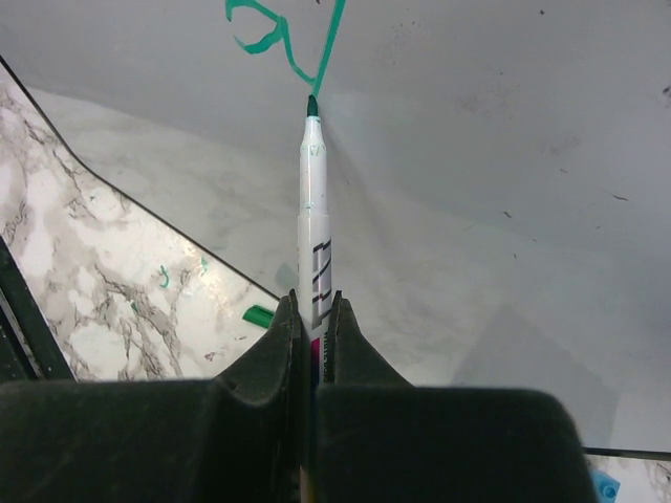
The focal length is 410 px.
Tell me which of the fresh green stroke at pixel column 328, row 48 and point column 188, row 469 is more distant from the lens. The fresh green stroke at pixel column 328, row 48
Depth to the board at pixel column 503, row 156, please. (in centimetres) Around 10.4cm
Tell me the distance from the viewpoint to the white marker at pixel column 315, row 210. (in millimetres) Around 121mm
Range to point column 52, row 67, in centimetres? Around 22.5cm
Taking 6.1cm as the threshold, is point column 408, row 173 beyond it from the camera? Yes
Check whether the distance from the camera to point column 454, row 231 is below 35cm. Yes
